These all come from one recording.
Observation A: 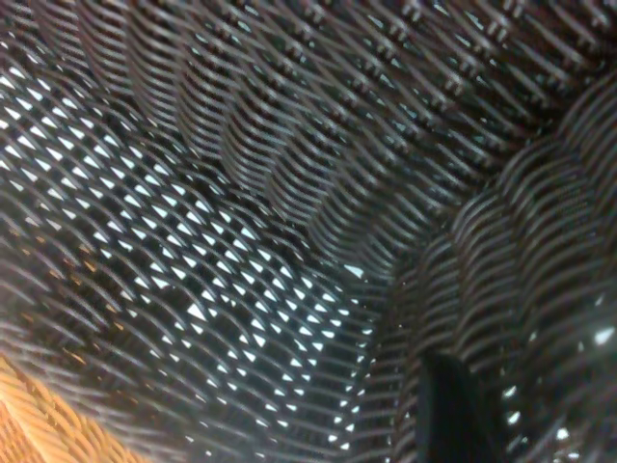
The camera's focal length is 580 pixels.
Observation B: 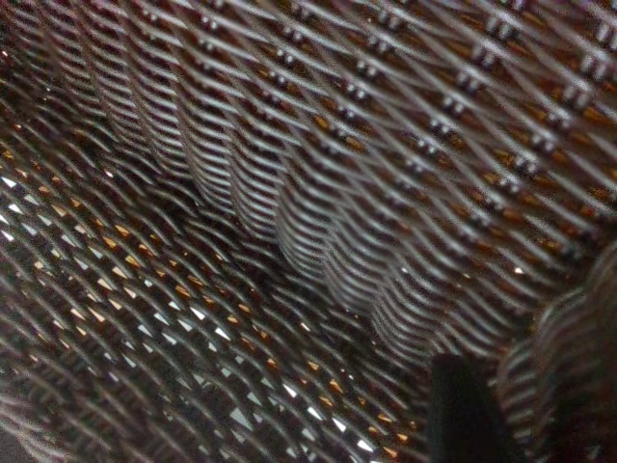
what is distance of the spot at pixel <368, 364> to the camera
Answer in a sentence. The spot at pixel <368, 364> lies at roughly 18.8 centimetres from the camera.
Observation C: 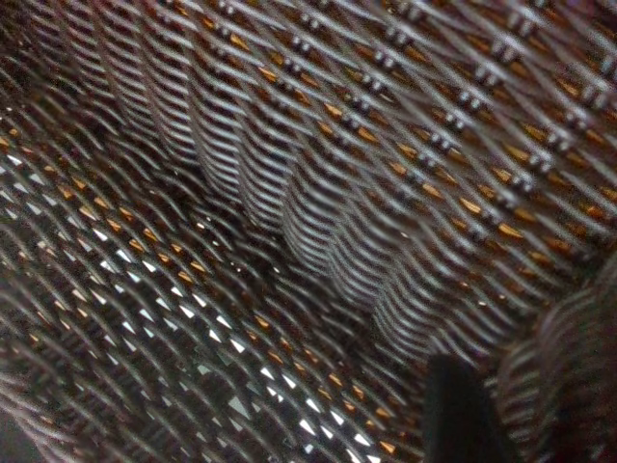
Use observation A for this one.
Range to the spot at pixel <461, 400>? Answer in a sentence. The picture puts the spot at pixel <461, 400> at a depth of 10.2 centimetres.
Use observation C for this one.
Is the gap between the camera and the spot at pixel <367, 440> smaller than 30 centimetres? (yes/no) Yes.
